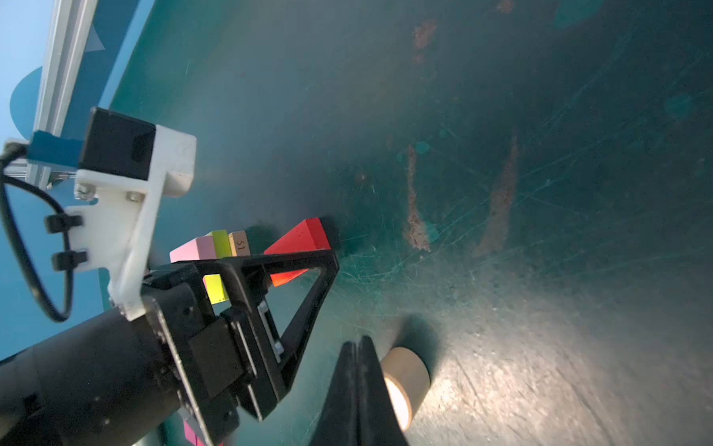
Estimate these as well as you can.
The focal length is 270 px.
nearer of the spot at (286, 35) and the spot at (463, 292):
the spot at (463, 292)
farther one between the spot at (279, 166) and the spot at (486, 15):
the spot at (279, 166)
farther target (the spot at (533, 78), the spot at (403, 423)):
the spot at (403, 423)
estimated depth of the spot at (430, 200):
0.154 metres
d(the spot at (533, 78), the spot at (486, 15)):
0.038 metres
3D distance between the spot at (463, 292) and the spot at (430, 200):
0.050 metres
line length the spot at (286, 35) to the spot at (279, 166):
0.099 metres
